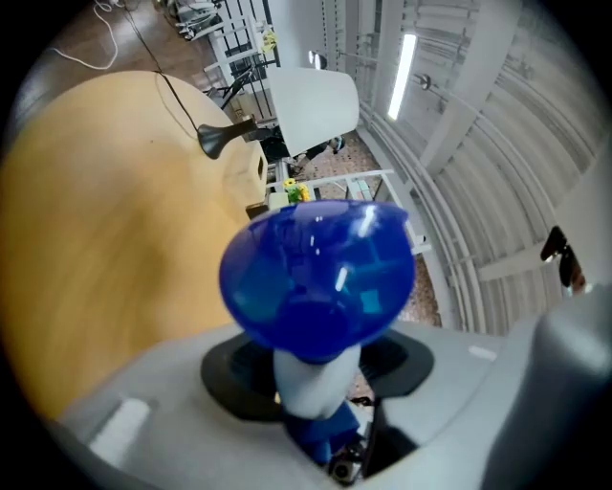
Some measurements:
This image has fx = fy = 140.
Question: How far is pixel (x=333, y=160) from where the picture was taken?
Answer: Around 2.30m.

Question: Compute the depth of pixel (x=224, y=220) in camera coordinates.
Answer: The camera is 0.33m from pixel (x=224, y=220).

Question: For this image, determine the depth of pixel (x=393, y=180).
Answer: Estimated at 2.08m.

Question: Please tell me the depth of pixel (x=246, y=345) as seen from the camera.
Answer: Pixel (x=246, y=345) sits about 0.06m away.

Question: Measure how far pixel (x=246, y=345) and pixel (x=393, y=180) are from each other.
Answer: Best guess: 2.65m.

Question: Depth estimate for pixel (x=341, y=172), please.
Answer: It's roughly 2.19m from the lens.

